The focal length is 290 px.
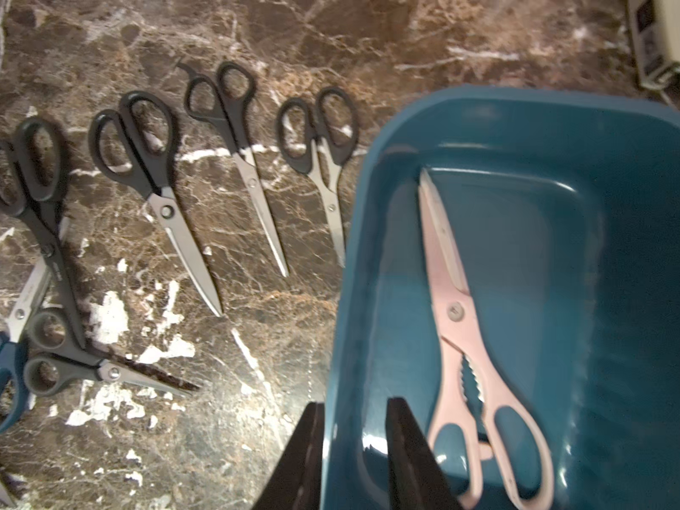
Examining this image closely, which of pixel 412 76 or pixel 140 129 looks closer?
pixel 412 76

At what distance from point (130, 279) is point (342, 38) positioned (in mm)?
235

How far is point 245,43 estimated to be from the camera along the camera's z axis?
221 mm

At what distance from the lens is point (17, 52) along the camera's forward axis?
250 mm

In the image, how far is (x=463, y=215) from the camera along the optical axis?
188 mm

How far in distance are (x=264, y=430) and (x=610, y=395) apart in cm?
22.4

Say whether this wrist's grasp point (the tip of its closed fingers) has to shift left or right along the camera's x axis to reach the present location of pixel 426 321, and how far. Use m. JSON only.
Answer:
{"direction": "right", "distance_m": 0.050}

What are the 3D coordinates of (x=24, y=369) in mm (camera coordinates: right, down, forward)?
(-247, 83, 232)

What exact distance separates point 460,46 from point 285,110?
0.426 feet

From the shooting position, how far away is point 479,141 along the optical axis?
0.17m

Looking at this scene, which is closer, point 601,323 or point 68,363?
point 601,323

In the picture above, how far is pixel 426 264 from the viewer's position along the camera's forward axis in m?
0.19

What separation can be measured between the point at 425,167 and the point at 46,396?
328mm

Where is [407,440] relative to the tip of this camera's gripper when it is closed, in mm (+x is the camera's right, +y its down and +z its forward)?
(10, -6, -20)

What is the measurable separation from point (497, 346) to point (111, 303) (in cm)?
28.6

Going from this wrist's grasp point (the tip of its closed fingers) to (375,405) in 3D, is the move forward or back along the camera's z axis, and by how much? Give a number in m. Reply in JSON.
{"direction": "forward", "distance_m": 0.098}

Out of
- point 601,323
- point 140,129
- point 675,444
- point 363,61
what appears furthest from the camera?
point 140,129

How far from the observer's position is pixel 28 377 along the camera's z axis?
23.0 cm

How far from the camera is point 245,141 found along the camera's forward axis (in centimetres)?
21.4

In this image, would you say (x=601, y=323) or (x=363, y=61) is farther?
(x=363, y=61)

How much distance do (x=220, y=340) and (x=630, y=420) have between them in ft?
0.85

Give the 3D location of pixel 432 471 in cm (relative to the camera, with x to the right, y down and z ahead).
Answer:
(2.1, 4.7, 6.5)

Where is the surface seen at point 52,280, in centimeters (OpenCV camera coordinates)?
(-23.3, 1.9, 24.0)

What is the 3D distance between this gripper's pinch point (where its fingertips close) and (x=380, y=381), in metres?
0.10

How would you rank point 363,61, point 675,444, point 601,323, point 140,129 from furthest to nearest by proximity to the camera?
1. point 140,129
2. point 363,61
3. point 601,323
4. point 675,444

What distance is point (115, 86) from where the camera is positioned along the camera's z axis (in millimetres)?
236

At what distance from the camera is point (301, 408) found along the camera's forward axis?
0.674 ft
